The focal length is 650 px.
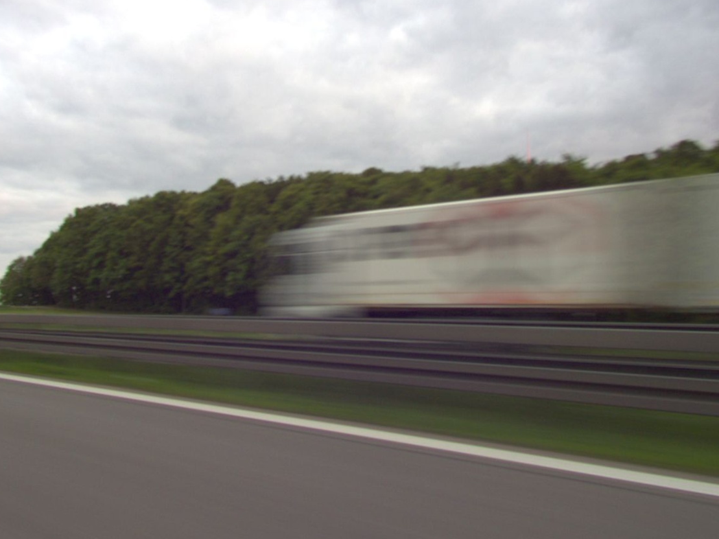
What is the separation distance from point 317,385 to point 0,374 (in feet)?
23.3

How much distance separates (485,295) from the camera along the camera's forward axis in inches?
638

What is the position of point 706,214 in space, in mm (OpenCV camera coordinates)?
(6860, -1059, 13694)

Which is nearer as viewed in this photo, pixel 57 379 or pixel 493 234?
pixel 57 379

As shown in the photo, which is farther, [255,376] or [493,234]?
[493,234]

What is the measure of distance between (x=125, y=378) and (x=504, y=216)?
9.58 metres

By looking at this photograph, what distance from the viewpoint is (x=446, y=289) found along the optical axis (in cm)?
1682

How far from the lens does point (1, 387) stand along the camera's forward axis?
34.0 feet

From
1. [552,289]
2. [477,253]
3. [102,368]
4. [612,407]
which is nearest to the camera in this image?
[612,407]

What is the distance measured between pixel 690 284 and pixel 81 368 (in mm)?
12386

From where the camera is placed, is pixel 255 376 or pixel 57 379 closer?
pixel 255 376

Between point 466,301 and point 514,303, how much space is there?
1224 mm

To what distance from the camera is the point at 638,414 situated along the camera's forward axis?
7.23m

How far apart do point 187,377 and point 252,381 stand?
116 centimetres

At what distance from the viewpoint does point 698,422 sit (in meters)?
6.87

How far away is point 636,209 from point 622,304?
78.0 inches

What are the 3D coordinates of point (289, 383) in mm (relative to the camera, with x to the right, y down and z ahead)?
(-1051, 1656, 9516)

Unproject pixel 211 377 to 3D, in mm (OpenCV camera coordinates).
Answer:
(-2442, 1732, 10453)

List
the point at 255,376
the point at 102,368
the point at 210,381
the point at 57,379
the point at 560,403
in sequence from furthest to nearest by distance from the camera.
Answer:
the point at 102,368, the point at 57,379, the point at 210,381, the point at 255,376, the point at 560,403

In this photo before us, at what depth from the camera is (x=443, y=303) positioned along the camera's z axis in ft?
55.3

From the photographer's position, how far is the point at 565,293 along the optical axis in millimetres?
15176

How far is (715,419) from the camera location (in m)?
6.51

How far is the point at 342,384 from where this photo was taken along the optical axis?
28.3 feet
